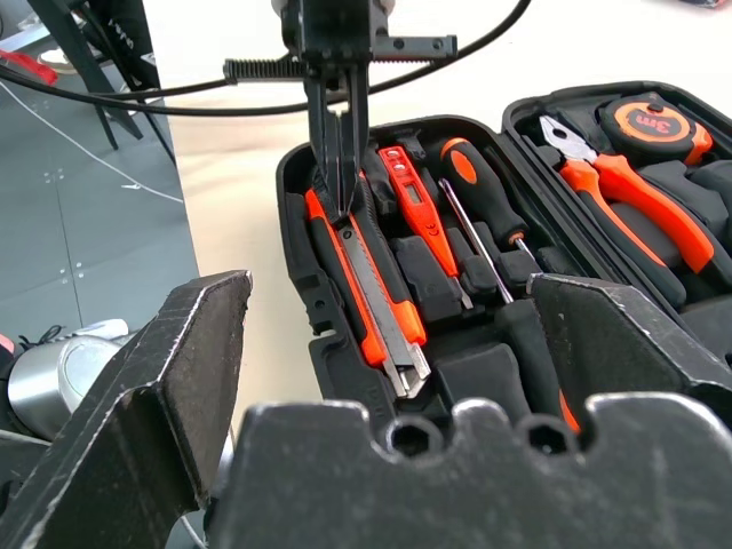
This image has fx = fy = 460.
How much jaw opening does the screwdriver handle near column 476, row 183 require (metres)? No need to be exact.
About 0.02 metres

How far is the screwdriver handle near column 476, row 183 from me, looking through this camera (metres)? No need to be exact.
About 0.26 metres

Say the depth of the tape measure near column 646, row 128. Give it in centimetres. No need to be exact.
About 28 centimetres

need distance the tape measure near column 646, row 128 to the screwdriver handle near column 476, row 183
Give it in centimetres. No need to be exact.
About 12 centimetres

